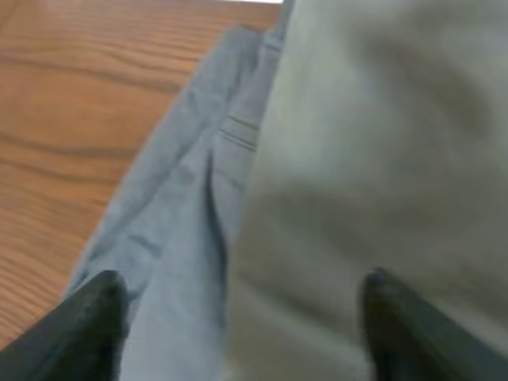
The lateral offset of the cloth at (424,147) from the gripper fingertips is 7.3 centimeters to the right.
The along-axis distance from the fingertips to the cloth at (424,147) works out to 8.4 centimeters.
